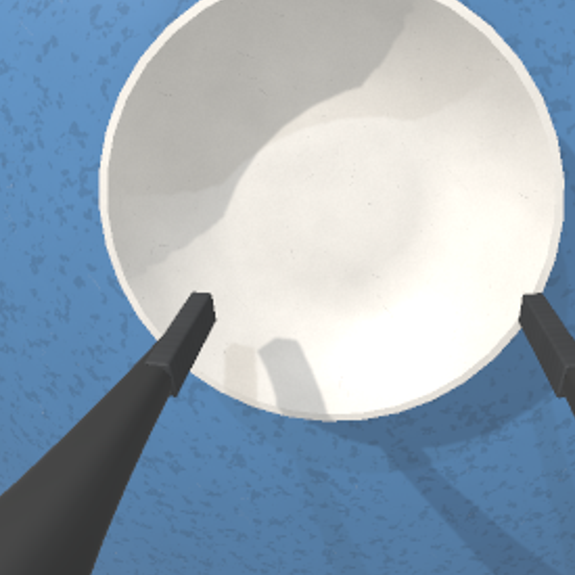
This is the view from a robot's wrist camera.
the bowl at (333, 189) depth (from camera):
154 mm
the surface at (1, 417) distance from lens:
239 mm
nearer the camera, the surface at (291, 532) or the surface at (496, 398):
The surface at (496, 398)
